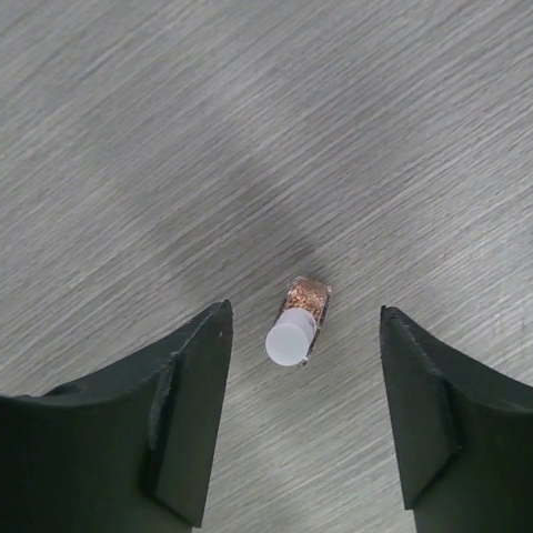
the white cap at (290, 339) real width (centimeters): 1.4
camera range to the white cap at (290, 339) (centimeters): 15.1
